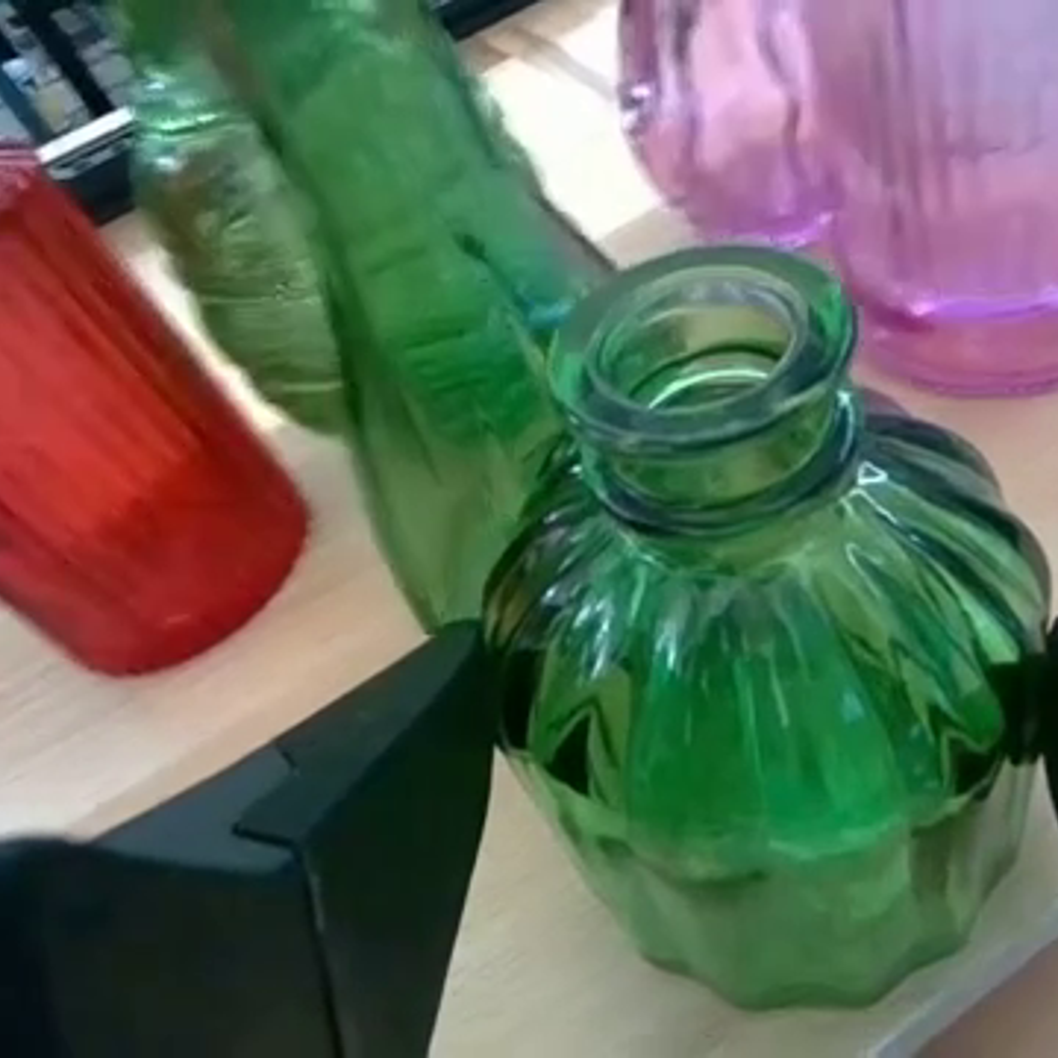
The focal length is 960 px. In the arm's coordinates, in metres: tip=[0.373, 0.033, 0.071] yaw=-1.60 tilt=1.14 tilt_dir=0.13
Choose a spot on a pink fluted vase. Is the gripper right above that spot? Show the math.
Pink fluted vase: pixel (941, 177)
Where the gripper would land: (763, 688)
Gap right in the image ≈ 0.037 m
Gap up in the image ≈ 0.090 m
Image right, in the arm's axes = (cos(yaw), sin(yaw)) = (cos(-1.60), sin(-1.60)) = (-0.029, -1.000)
Image up, in the arm's axes = (-sin(yaw), cos(yaw)) = (1.000, -0.029)
Move = gap right × image right + gap up × image up = 0.037 × (-0.029, -1.000) + 0.090 × (1.000, -0.029) = (0.089, -0.040) m
Goal = tip + move = (0.373, 0.033) + (0.089, -0.040) = (0.462, -0.007) m
Distance to move = √(0.089² + (-0.040)²) = 0.098 m
Lined up (within 0.02 m)? 0.098 ≥ 0.02, so no
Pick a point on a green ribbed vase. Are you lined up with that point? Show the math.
Green ribbed vase: pixel (762, 721)
Where the gripper would land: (763, 688)
Gap right in the image ≈ 0.002 m
Gap up in the image ≈ -0.014 m
Image right, in the arm's axes = (cos(yaw), sin(yaw)) = (cos(-1.60), sin(-1.60)) = (-0.029, -1.000)
Image up, in the arm's axes = (-sin(yaw), cos(yaw)) = (1.000, -0.029)
Move = gap right × image right + gap up × image up = 0.002 × (-0.029, -1.000) + (-0.014) × (1.000, -0.029) = (-0.014, -0.002) m
Goal = tip + move = (0.373, 0.033) + (-0.014, -0.002) = (0.359, 0.031) m
Distance to move = √((-0.014)² + (-0.002)²) = 0.014 m
Lined up (within 0.02 m)? 0.014 < 0.02, so yes
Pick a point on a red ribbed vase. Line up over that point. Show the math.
Red ribbed vase: pixel (16, 412)
Where the gripper would land: (763, 688)
Gap right in the image ≈ -0.116 m
Gap up in the image ≈ 0.058 m
Image right, in the arm's axes = (cos(yaw), sin(yaw)) = (cos(-1.60), sin(-1.60)) = (-0.029, -1.000)
Image up, in the arm's axes = (-sin(yaw), cos(yaw)) = (1.000, -0.029)
Move = gap right × image right + gap up × image up = -0.116 × (-0.029, -1.000) + 0.058 × (1.000, -0.029) = (0.061, 0.114) m
Goal = tip + move = (0.373, 0.033) + (0.061, 0.114) = (0.434, 0.147) m
Distance to move = √(0.061² + 0.114²) = 0.129 m
Lined up before the move (within 0.02 m)? 0.129 ≥ 0.02, so no
